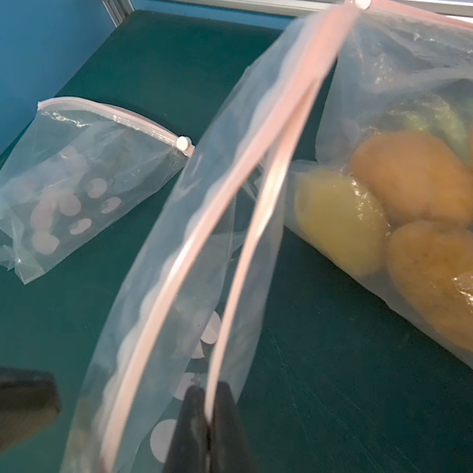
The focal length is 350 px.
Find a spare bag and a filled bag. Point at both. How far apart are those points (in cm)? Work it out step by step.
Spare bag: at (77, 185), depth ≈ 39.3 cm
Filled bag: at (461, 218), depth ≈ 22.6 cm
Offset in the image plane ≈ 30.4 cm
Depth offset = 39.3 - 22.6 = 16.7 cm
Straight-line distance = √(offset in the image plane² + depth offset²) = √(30.4² + 16.7²) = 34.7 cm
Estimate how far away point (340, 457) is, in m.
0.235
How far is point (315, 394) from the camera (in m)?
0.257
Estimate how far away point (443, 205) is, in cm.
23.2
